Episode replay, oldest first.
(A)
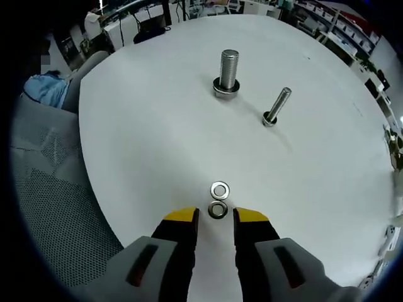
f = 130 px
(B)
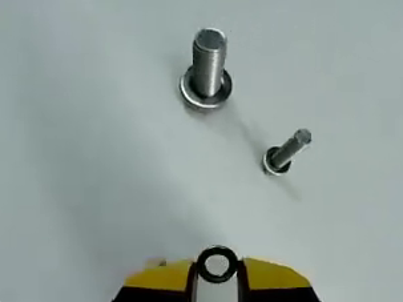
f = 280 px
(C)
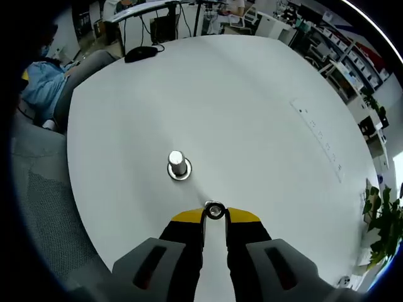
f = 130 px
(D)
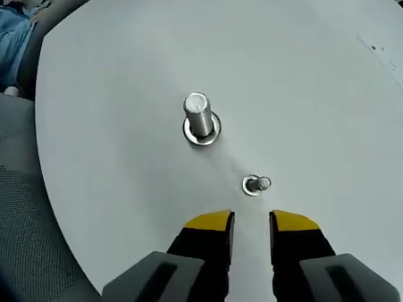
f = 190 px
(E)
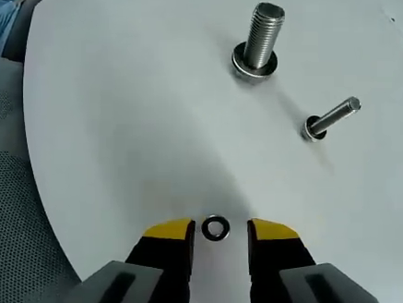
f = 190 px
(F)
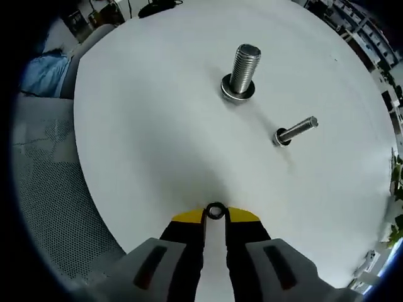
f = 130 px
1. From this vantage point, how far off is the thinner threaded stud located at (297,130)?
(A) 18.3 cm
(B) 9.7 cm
(B)
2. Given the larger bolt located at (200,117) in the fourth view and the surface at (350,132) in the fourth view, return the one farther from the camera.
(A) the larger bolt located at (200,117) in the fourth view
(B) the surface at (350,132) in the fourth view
(B)
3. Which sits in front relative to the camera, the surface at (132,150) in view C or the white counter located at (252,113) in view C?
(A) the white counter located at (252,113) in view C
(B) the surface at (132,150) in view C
(B)
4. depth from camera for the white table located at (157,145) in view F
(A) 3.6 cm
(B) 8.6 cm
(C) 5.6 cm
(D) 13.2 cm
(D)
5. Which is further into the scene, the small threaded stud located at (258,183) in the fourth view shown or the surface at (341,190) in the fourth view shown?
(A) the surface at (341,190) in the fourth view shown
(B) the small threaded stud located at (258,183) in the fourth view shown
(A)
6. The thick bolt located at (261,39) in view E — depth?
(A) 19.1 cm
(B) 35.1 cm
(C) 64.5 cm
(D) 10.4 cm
(D)
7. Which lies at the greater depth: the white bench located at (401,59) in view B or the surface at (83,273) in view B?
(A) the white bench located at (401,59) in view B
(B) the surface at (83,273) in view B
(A)
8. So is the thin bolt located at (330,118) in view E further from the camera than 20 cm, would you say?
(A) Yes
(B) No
(B)
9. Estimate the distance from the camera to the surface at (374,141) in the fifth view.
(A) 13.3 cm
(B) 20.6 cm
(A)
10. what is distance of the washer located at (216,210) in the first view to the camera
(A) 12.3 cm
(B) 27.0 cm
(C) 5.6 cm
(A)
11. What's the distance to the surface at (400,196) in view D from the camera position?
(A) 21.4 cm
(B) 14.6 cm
(B)
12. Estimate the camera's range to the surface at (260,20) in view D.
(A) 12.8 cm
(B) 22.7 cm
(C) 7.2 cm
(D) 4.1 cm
(B)
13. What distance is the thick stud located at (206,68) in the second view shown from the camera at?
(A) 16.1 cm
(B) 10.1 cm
(A)
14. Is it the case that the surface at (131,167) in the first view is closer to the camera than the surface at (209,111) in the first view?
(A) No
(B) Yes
(B)
